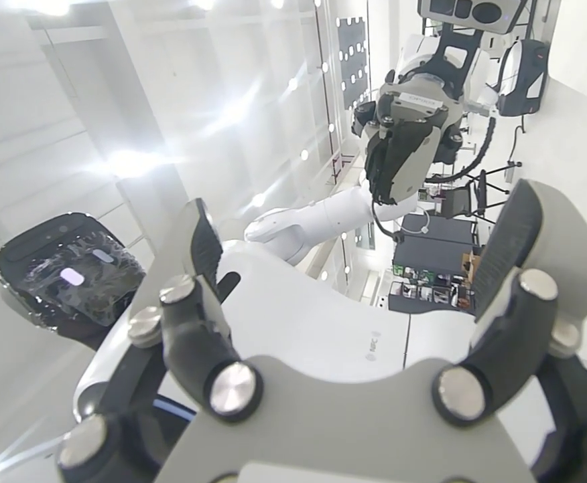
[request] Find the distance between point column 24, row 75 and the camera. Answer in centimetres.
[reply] I'd say 331.4 cm.
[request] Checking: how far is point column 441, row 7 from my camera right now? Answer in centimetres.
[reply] Close to 15.7 cm.
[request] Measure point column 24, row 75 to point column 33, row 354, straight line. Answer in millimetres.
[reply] My estimate is 2867 mm.
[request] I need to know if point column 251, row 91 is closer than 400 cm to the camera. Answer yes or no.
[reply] no
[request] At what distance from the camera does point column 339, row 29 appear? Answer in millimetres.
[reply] About 6012 mm from the camera.
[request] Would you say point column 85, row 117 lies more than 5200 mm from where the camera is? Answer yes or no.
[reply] no
